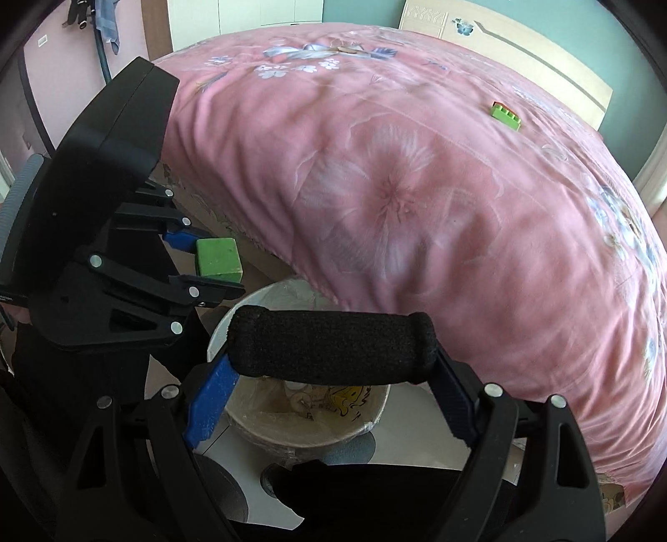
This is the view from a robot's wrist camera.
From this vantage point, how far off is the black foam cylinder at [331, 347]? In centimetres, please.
9.2 cm

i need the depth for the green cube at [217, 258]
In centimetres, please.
15.8 cm

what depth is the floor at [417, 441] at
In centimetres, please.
51.8 cm

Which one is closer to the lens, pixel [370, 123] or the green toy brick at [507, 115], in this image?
pixel [370, 123]

